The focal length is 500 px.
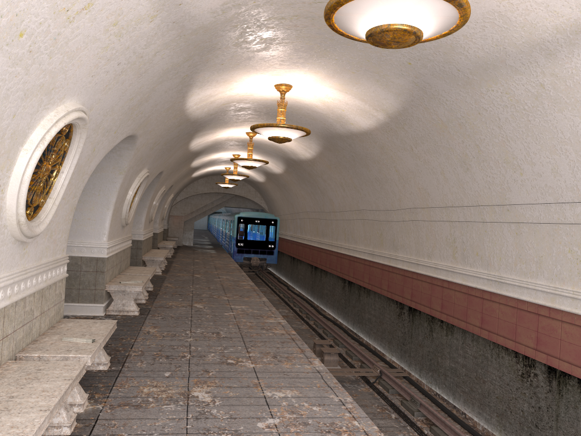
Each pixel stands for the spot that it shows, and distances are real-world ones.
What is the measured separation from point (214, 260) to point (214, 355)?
13.9 metres

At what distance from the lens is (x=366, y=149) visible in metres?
9.92

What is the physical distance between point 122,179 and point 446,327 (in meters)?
5.93

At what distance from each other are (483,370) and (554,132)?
3.75 m

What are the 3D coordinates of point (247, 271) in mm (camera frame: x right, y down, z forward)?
(-2349, 2940, 27589)

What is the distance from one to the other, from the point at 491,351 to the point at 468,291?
36.9 inches

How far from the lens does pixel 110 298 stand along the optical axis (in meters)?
9.09

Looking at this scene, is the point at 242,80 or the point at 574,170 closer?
the point at 574,170

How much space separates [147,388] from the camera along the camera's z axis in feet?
16.7

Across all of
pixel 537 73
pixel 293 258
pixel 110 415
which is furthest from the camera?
pixel 293 258

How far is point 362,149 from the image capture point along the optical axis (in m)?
10.1

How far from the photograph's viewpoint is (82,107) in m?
4.16

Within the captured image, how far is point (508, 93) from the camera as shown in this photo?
17.8ft

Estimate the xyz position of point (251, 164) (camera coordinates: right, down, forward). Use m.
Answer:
(-0.99, -1.37, 12.82)

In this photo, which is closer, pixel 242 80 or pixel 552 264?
pixel 552 264

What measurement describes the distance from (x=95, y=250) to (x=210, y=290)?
412 cm

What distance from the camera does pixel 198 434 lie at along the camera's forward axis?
4102mm

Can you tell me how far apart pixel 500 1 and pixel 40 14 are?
3.64 meters

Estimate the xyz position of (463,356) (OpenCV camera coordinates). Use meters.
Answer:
(2.71, 2.17, 7.90)

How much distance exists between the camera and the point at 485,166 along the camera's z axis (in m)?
6.68

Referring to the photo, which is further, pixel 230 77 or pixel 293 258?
pixel 293 258

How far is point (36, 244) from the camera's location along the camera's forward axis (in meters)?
4.61

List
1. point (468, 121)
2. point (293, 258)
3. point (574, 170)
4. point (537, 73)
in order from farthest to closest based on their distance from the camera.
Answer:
1. point (293, 258)
2. point (468, 121)
3. point (574, 170)
4. point (537, 73)
